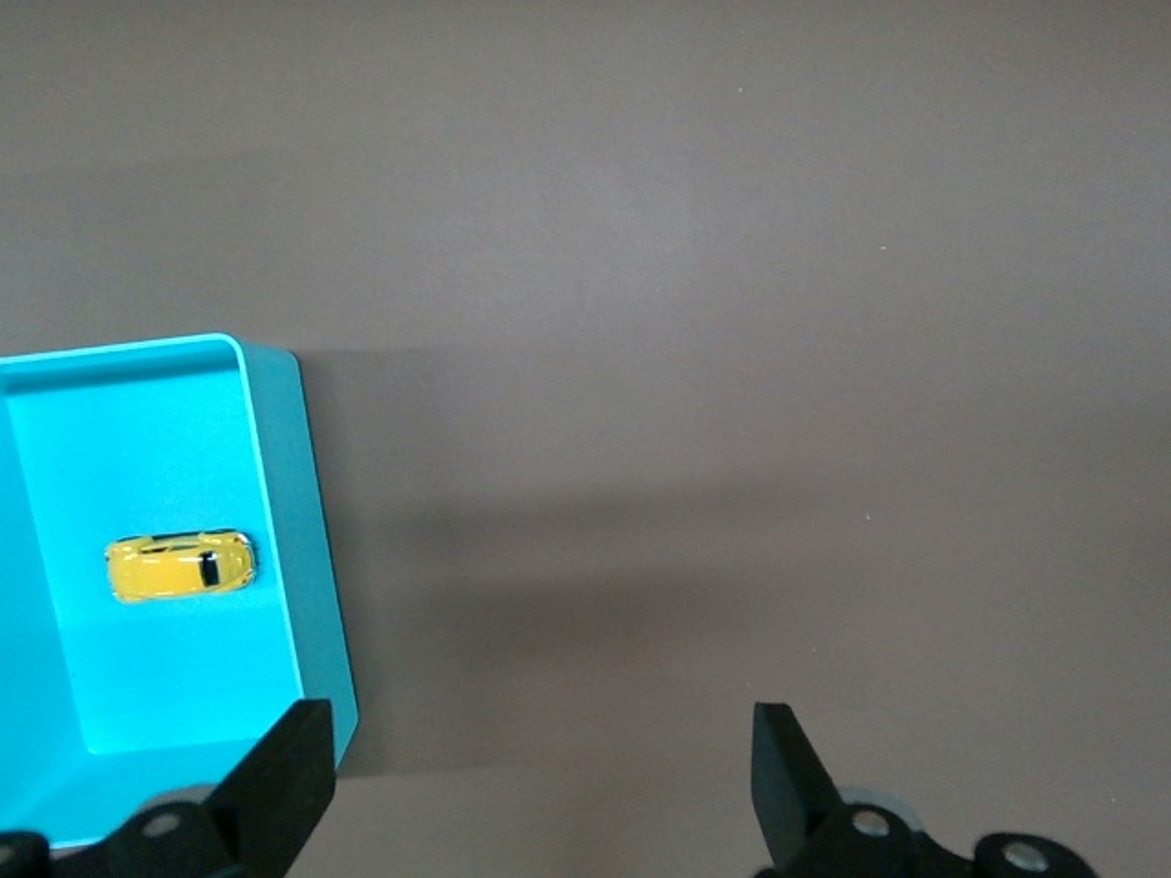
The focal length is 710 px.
The width across the car works out to 5 centimetres.
The picture puts the car at a depth of 49 centimetres.
The straight-line distance between the bin at [302, 529] and the car at [182, 569] is 11 centimetres.
